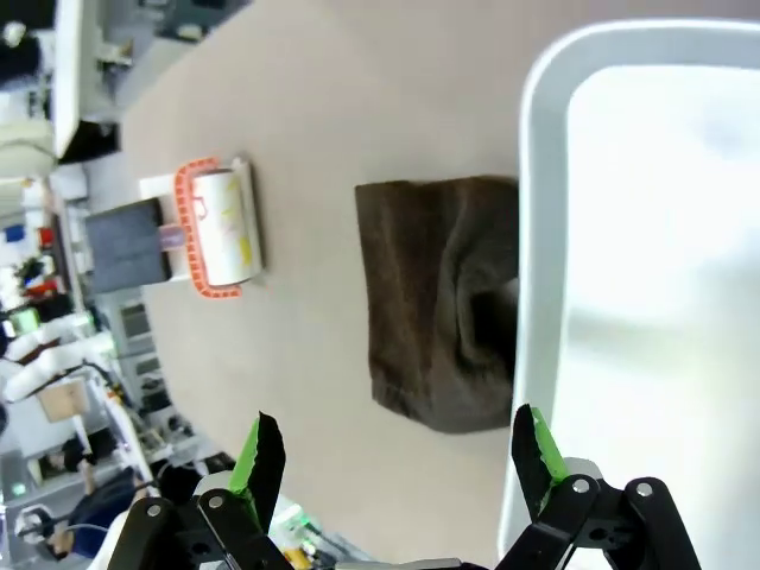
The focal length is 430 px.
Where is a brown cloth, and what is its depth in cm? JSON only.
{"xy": [439, 240], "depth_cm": 25.7}
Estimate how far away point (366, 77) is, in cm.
27.7
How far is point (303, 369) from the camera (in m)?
0.419
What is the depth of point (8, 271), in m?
1.577
